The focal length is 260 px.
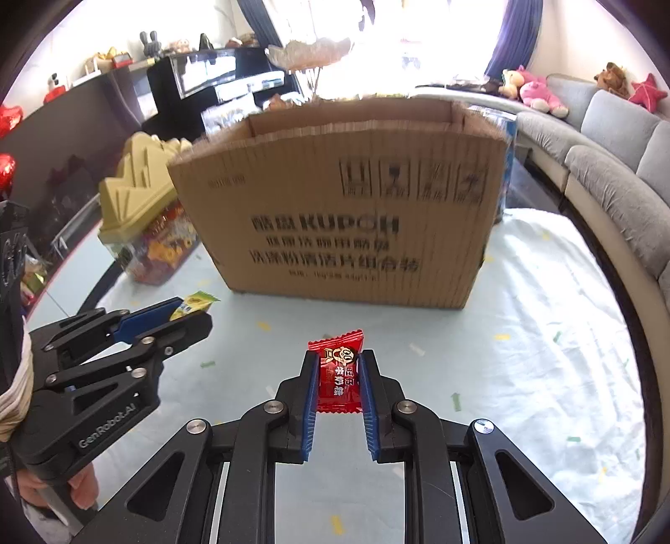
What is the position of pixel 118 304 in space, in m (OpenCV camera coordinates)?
(-0.326, 0.025, 0.278)

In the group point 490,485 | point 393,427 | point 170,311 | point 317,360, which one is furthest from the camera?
point 170,311

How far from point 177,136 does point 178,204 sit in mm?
1650

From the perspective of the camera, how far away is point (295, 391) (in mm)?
85

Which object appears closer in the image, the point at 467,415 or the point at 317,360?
the point at 317,360

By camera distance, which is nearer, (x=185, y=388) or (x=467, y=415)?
(x=467, y=415)

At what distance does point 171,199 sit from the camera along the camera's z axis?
271 mm

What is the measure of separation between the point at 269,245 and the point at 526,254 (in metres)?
0.276

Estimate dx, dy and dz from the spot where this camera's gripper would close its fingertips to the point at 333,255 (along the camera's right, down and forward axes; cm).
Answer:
(-0.5, -6.1, 5.7)

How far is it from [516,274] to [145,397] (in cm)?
31.2

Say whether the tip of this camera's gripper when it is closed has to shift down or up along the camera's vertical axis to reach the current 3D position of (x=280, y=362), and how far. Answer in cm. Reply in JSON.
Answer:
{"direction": "down", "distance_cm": 2.3}

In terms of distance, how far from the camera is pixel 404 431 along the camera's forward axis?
0.068m

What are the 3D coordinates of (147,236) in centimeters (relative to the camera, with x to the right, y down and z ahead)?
(-24.2, -6.5, 25.6)

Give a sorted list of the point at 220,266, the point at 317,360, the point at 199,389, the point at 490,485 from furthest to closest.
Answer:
1. the point at 220,266
2. the point at 199,389
3. the point at 317,360
4. the point at 490,485

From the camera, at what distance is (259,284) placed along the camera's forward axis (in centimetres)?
23.7

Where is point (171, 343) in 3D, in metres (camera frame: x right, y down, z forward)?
(-0.089, 0.029, 0.114)

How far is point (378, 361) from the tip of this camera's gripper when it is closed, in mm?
70

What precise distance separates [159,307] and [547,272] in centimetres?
36.2

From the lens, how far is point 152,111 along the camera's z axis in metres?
1.148

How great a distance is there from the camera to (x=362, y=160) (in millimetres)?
126

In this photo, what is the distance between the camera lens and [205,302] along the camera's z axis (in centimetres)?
14.6

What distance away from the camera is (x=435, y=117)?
20.4 cm

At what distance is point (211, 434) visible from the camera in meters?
0.063

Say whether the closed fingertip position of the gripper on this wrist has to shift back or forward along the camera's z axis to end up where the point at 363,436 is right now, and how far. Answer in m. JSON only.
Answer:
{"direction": "forward", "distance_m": 0.023}

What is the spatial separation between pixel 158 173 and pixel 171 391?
27.2cm

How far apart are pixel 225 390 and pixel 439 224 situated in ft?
0.662

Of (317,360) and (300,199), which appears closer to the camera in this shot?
(317,360)
